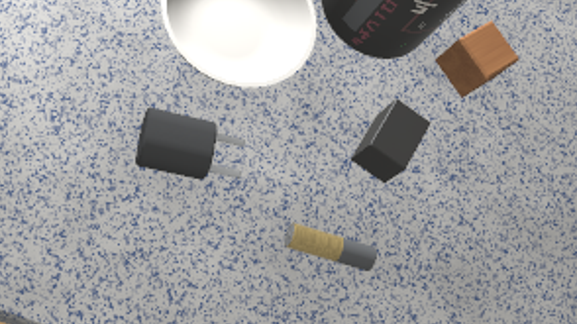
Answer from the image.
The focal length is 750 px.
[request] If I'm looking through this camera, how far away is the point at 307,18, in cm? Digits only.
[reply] 45.5
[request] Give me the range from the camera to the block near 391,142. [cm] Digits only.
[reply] 43.9
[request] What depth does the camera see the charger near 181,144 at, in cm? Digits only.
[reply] 39.3
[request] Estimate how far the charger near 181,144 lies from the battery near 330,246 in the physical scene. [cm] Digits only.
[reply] 10.0
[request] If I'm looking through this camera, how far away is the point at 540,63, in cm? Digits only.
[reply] 53.3
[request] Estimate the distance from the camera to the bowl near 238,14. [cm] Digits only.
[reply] 45.9
